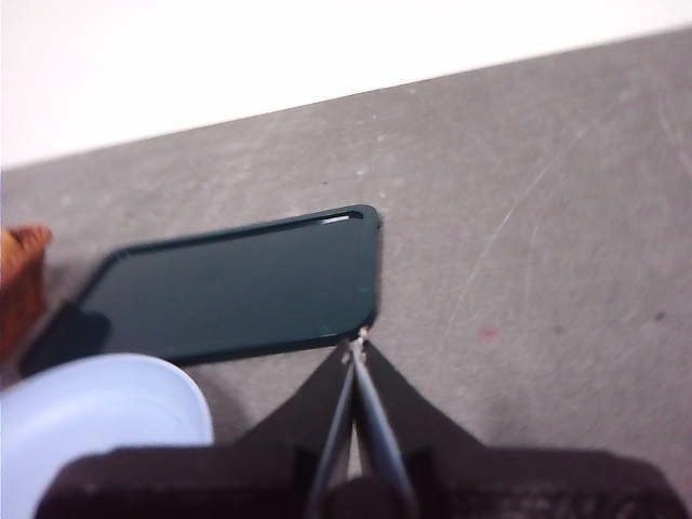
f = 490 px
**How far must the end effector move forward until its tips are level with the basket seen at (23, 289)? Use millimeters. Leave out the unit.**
247

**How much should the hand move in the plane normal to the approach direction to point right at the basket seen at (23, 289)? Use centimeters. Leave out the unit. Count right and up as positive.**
(-26.1, -9.0)

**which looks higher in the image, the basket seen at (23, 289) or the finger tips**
the basket seen at (23, 289)

